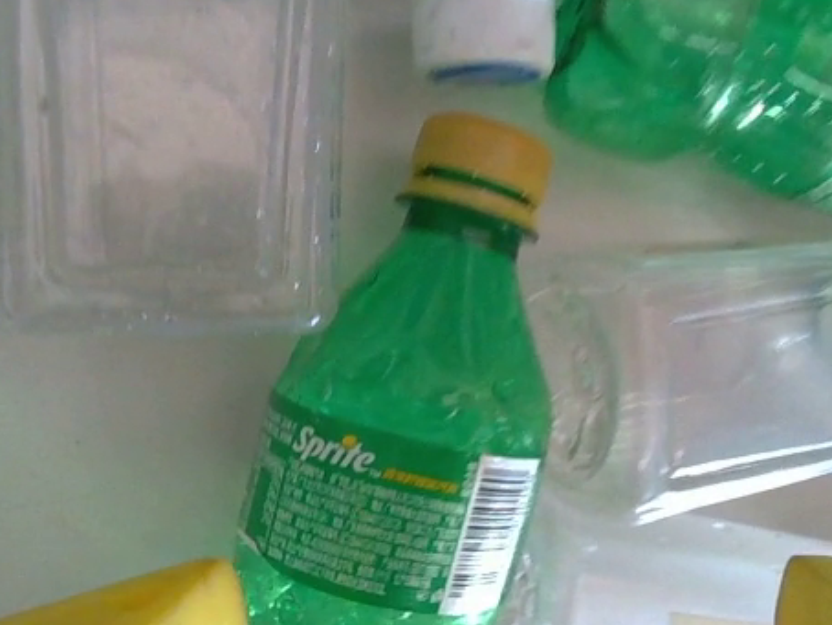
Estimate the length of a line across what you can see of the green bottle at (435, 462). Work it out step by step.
Physical span ≈ 5.4 cm
Endpoints: (267, 420), (535, 487)
Apparent span = sqrt((535 - 267)^2 + (487 - 420)^2) = 276 px
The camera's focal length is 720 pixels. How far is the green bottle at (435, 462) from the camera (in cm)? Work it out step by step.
Distance = focal length * physical span / apparent span = 720 * 5.4 / 276 = 14.1 cm
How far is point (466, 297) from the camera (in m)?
0.143
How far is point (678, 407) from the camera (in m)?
0.142
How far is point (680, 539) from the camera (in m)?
0.179
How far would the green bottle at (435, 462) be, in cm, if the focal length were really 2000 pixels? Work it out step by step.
Distance = focal length * physical span / apparent span = 2000 * 5.4 / 276 = 39.1 cm
